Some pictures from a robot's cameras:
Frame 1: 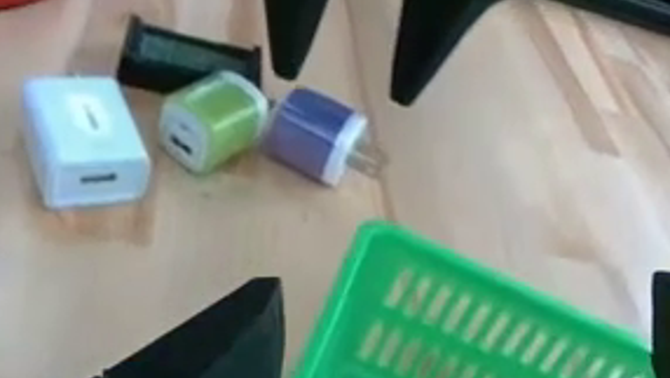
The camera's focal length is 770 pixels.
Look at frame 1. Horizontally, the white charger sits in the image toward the left.
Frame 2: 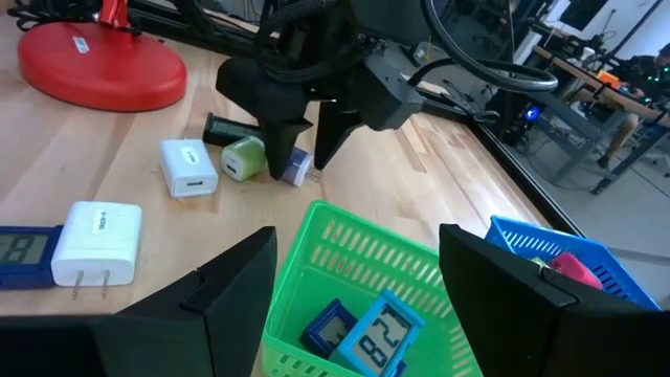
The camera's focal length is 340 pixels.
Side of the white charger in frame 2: left.
